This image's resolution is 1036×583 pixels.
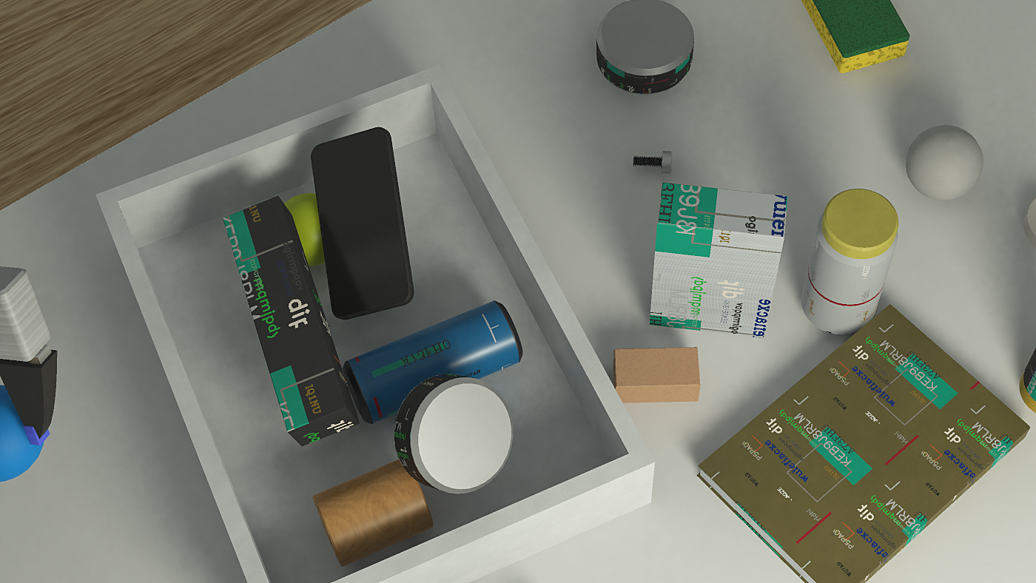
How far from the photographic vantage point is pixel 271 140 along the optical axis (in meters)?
1.370

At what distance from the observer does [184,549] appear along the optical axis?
1.275 meters

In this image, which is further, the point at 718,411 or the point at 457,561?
the point at 718,411

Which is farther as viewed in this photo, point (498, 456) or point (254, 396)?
point (254, 396)

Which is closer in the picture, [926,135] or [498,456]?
[498,456]

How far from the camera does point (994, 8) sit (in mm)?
1509

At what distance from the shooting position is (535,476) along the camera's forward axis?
129.2cm

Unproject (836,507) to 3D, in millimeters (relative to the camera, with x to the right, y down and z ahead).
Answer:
(238, 162, 1254)

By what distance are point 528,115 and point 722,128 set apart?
0.169 meters

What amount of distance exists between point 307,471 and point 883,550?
1.442 feet

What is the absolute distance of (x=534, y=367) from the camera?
133.9cm

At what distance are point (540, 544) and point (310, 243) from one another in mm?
307

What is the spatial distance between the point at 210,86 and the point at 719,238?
1.260m

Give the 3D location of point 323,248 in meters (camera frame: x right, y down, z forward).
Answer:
(-0.155, -0.034, 1.338)

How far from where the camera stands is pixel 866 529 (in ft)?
4.085

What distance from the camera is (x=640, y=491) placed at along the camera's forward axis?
4.111 ft

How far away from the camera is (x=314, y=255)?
4.451 feet
